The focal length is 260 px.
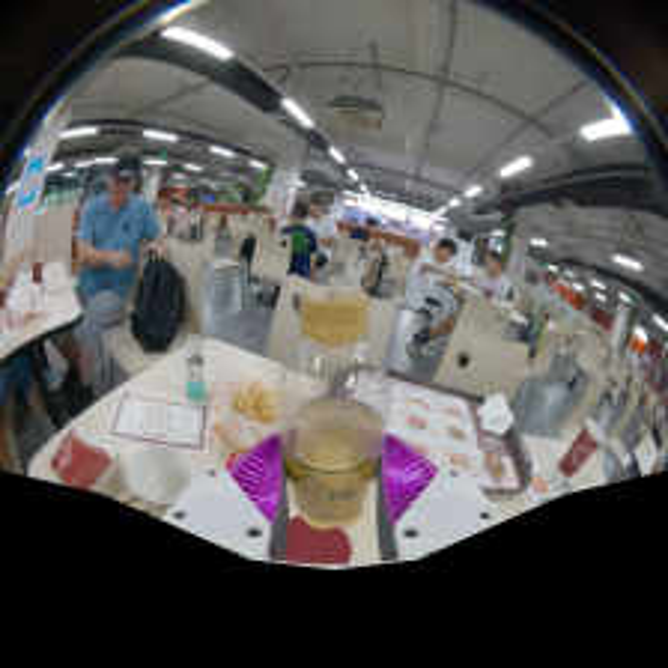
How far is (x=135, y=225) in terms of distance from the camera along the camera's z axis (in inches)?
39.08

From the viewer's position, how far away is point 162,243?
1087 mm

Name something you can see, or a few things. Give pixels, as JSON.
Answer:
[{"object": "white paper sheet", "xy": [159, 421]}, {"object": "white bowl", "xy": [156, 469]}, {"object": "small bottle", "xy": [198, 377]}, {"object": "printed menu sheet", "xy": [442, 427]}, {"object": "blue shirt", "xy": [114, 231]}, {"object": "white table", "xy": [138, 383]}]

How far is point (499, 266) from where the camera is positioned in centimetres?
213.0
